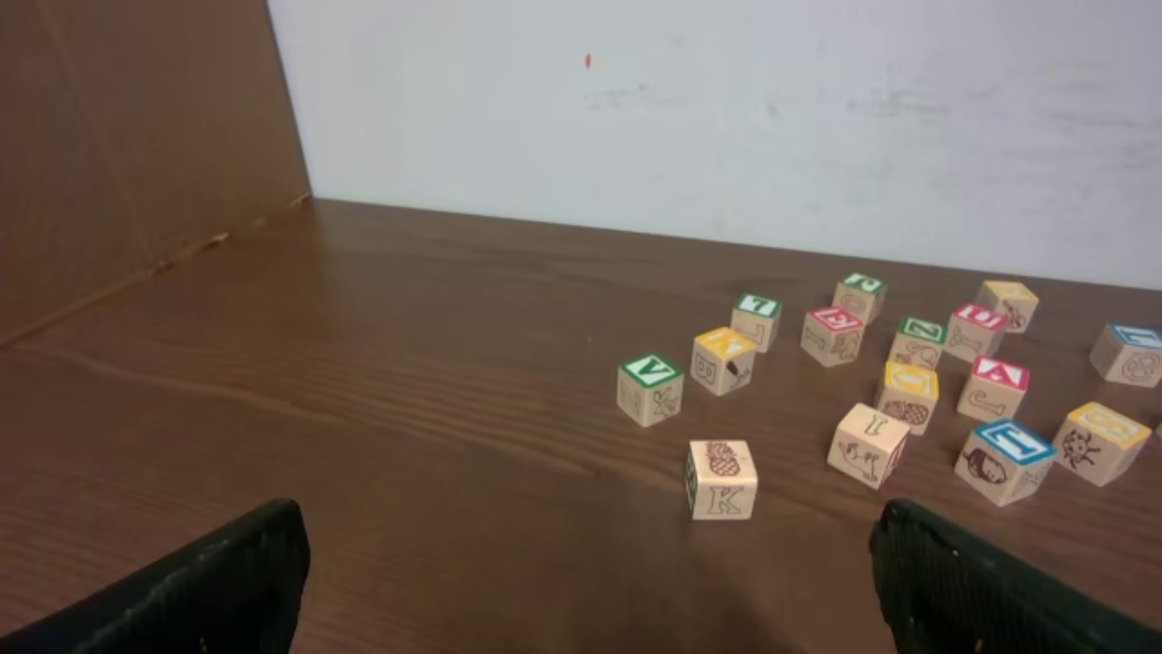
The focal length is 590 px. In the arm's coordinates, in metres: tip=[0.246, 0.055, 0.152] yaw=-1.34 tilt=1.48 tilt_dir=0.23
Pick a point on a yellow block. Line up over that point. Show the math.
Yellow block: pixel (914, 380)
Spot straight below the gripper: below the image
Offset right in the image ≈ 0.201 m
Offset up in the image ≈ 0.226 m
Image right, in the arm's axes = (cos(yaw), sin(yaw)) = (cos(-1.34), sin(-1.34)) = (0.229, -0.973)
Image up, in the arm's axes = (-sin(yaw), cos(yaw)) = (0.973, 0.229)
Move = offset right * image right + offset up * image up = 0.201 * (0.229, -0.973) + 0.226 * (0.973, 0.229) = (0.266, -0.144) m
Target = tip + move = (0.246, 0.055) + (0.266, -0.144) = (0.512, -0.089) m
Length of the move = sqrt(0.266^2 + (-0.144)^2) = 0.302 m
Lined up before moving (within 0.02 m)? 0.302 >= 0.02, so no
